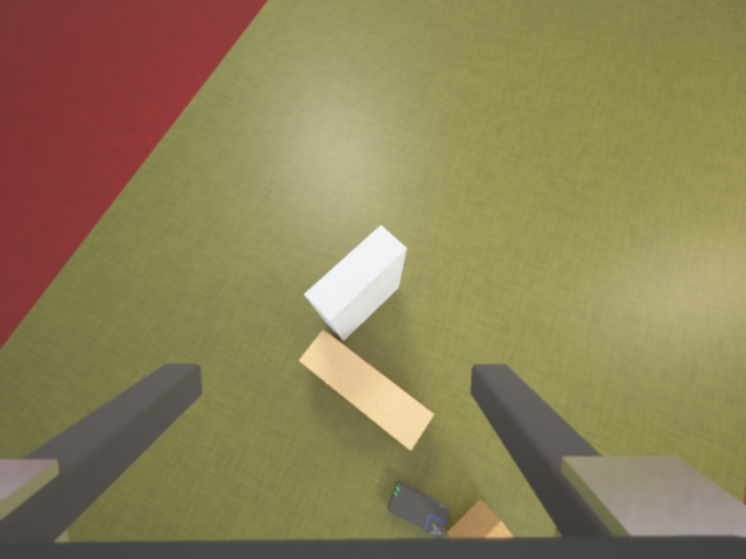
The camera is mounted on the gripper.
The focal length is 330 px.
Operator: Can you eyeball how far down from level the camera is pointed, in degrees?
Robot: 72 degrees
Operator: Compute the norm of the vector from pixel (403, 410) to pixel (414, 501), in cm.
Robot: 12.3 cm
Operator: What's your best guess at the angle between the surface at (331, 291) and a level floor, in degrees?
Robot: 0 degrees
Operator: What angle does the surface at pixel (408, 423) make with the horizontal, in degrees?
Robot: 0 degrees
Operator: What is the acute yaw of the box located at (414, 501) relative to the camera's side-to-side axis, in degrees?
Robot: 24 degrees
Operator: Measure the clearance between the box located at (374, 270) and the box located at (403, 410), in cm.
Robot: 0.7 cm
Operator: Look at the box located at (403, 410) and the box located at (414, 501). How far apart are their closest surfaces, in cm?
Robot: 4.8 cm
